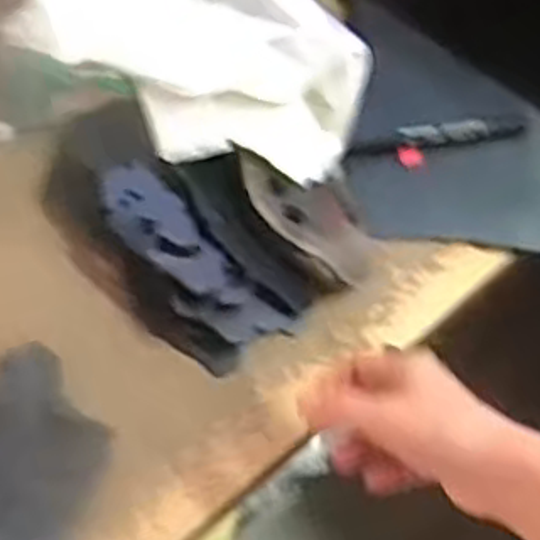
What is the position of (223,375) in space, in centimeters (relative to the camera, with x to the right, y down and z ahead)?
(-3.2, 7.1, 66.5)

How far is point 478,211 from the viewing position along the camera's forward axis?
740 millimetres

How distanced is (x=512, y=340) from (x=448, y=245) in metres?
0.915

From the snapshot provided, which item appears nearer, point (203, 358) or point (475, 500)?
point (475, 500)

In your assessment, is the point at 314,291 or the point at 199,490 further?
the point at 314,291

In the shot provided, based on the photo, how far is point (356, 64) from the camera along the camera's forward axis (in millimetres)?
702

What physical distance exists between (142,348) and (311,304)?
120 millimetres

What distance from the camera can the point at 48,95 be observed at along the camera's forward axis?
2.262 feet

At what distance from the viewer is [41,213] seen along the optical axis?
689 mm

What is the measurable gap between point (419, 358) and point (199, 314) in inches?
6.63

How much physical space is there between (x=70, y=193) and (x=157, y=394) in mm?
156

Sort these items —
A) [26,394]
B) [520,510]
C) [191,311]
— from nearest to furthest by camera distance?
[520,510]
[26,394]
[191,311]

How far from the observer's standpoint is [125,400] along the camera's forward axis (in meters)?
0.654

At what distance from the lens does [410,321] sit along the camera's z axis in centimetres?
69.9

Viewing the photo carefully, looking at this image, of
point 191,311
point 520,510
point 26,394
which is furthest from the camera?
point 191,311

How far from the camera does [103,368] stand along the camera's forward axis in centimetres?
66.1

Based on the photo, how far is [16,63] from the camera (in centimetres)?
68.2

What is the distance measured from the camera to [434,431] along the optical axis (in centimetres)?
51.1

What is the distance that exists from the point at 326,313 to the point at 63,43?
27.4cm

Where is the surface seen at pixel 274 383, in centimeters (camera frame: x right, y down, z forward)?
(0.2, 7.5, 66.0)

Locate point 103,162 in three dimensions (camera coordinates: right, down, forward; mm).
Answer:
(-118, -76, 688)

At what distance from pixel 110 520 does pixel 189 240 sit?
0.188 m

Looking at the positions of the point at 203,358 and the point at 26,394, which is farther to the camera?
the point at 203,358
